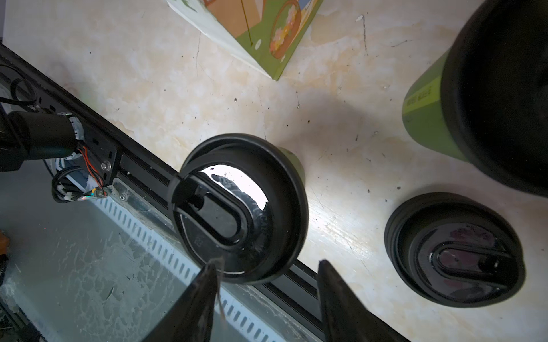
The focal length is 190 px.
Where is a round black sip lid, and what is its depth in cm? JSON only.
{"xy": [453, 247], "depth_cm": 15.2}
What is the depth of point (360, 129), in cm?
19.0
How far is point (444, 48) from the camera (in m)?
0.16
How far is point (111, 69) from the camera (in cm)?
28.4
